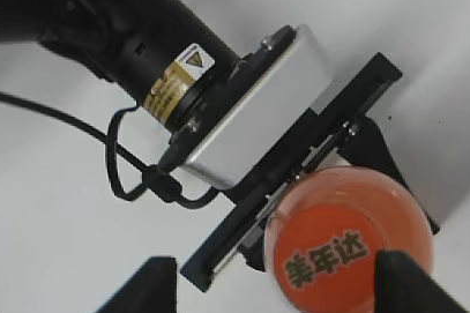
1. What distance separates the orange cap at (321, 258) from the camera?
17.2 centimetres.
2. The orange cap at (321, 258), relative to the gripper: left side or right side?
Right.
